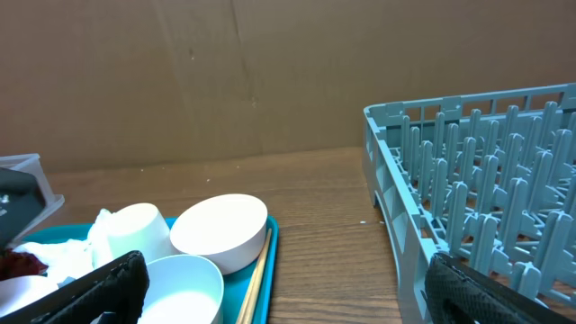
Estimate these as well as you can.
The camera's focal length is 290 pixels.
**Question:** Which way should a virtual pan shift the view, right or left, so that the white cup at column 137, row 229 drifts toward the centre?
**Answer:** Left

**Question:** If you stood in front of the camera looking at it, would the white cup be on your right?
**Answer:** Yes

